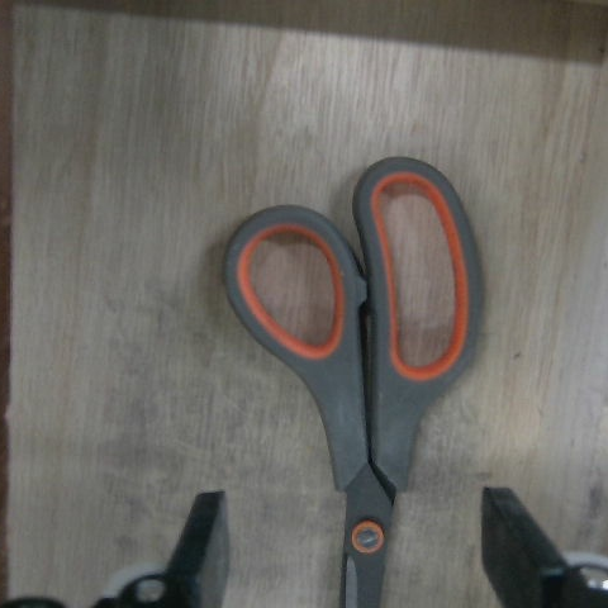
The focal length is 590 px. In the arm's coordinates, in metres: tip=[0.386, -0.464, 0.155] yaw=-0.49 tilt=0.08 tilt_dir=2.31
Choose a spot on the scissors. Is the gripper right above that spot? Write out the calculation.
Scissors: at (373, 395)
Spot straight below the gripper: (353, 482)
Gap right in the picture: about 0.006 m
Gap up in the picture: about 0.028 m
Picture right, in the arm's axes = (cos(yaw), sin(yaw)) = (cos(-0.49), sin(-0.49)) = (0.882, -0.471)
Picture up, in the arm's axes = (-sin(yaw), cos(yaw)) = (0.471, 0.882)
Move = gap right * picture right + gap up * picture up = 0.006 * (0.882, -0.471) + 0.028 * (0.471, 0.882) = (0.018, 0.022) m
Target = tip + move = (0.386, -0.464) + (0.018, 0.022) = (0.404, -0.442) m
Length of the move = sqrt(0.018^2 + 0.022^2) = 0.028 m
Lined up (within 0.02 m)? 0.028 >= 0.02, so no
